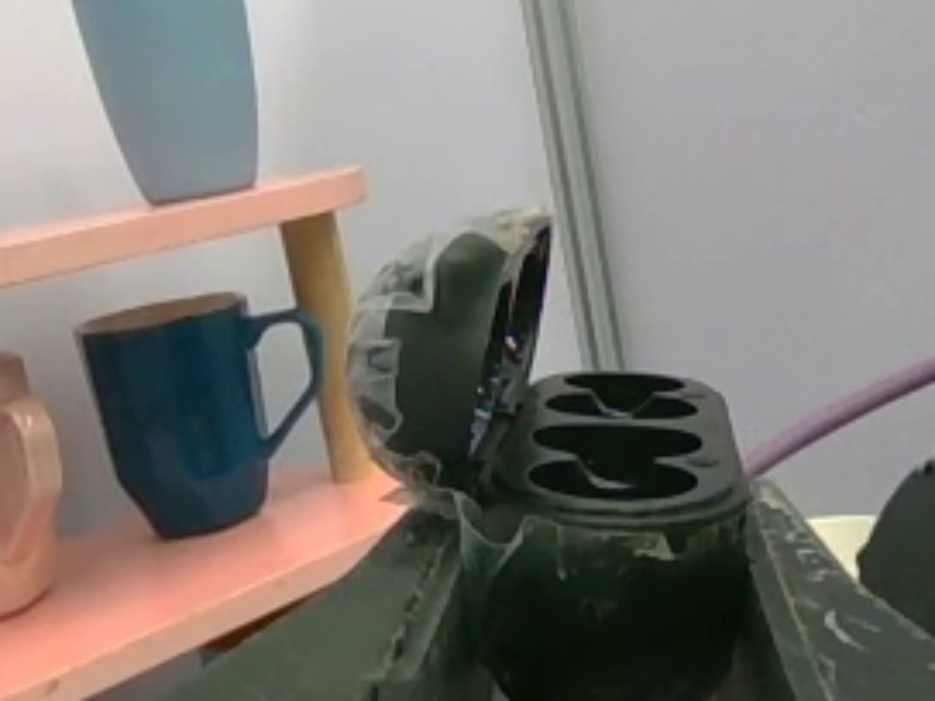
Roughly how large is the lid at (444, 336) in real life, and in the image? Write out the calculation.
Physical size: about 2.3 cm
Edge pixels: (419, 487), (462, 230)
Size in pixels = sqrt((462 - 419)^2 + (487 - 230)^2) = 261 px
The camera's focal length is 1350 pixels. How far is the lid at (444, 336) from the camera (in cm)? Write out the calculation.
Depth = focal length * physical size / size in pixels = 1350 * 2.3 / 261 = 11.9 cm
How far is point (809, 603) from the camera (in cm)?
10.4
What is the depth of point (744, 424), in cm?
105.3
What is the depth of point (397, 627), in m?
0.10
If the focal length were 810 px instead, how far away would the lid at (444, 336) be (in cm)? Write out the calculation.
Depth = focal length * physical size / size in pixels = 810 * 2.3 / 261 = 7.1 cm
